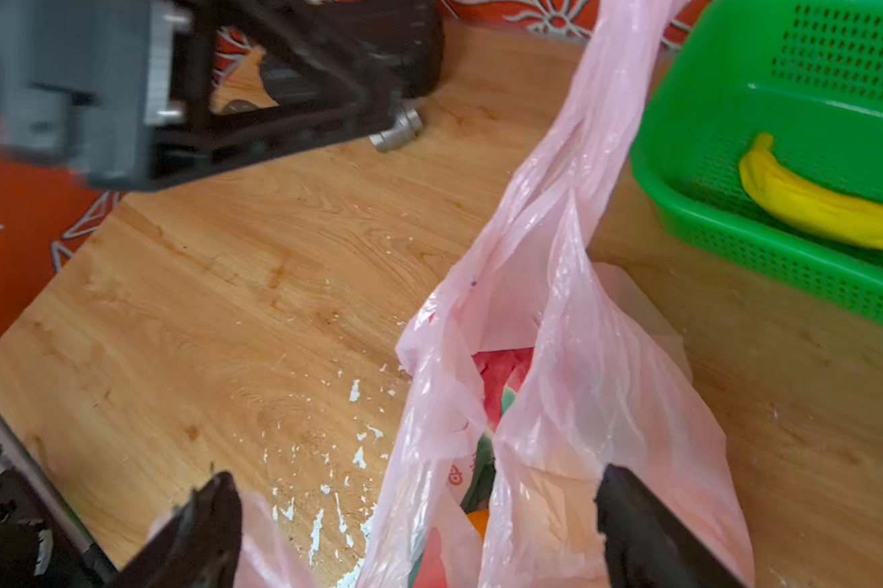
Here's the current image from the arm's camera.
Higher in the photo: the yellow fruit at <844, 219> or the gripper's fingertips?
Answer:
the yellow fruit at <844, 219>
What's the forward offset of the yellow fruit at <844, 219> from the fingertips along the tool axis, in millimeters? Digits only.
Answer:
275
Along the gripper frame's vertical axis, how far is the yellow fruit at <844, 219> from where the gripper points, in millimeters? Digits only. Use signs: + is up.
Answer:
-63
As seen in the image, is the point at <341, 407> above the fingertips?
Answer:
yes
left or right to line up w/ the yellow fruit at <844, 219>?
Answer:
right
